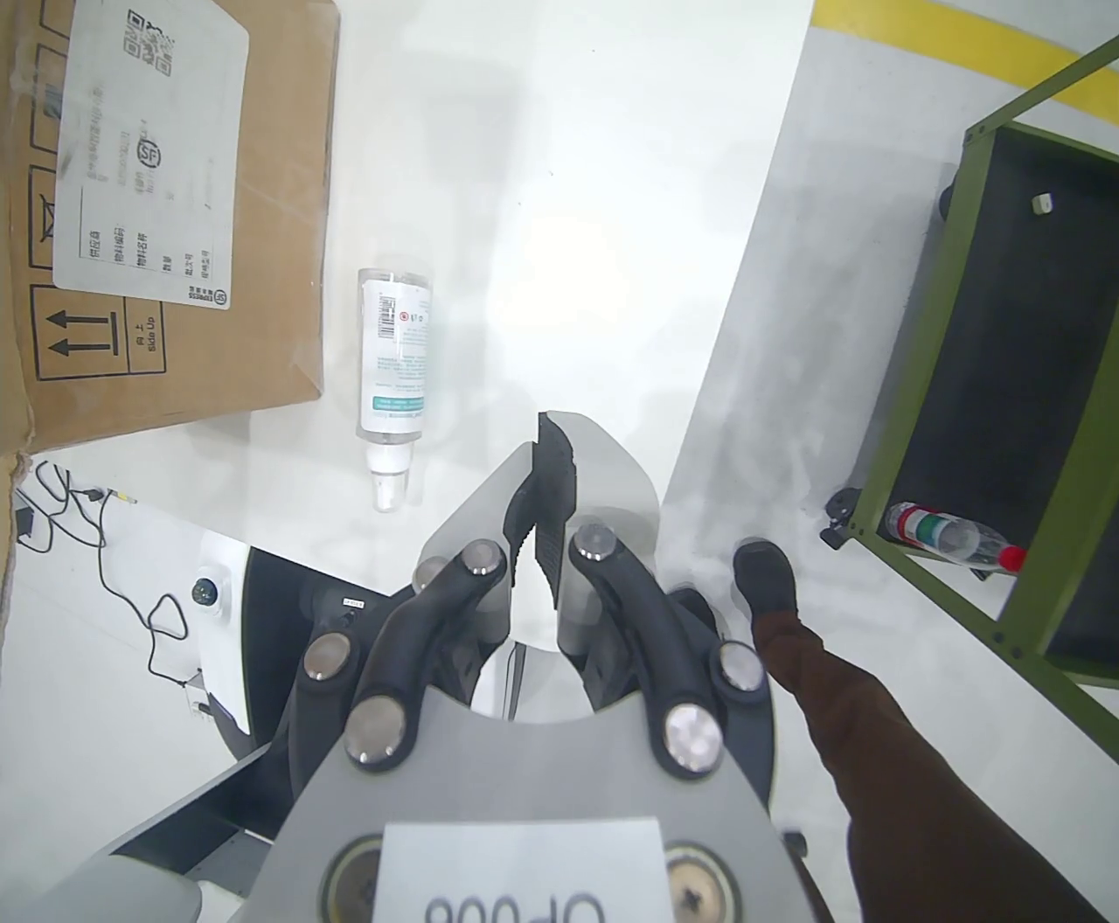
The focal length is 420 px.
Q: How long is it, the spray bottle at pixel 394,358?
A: around 0.141 meters
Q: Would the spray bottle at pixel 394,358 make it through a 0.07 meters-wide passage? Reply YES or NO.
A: YES
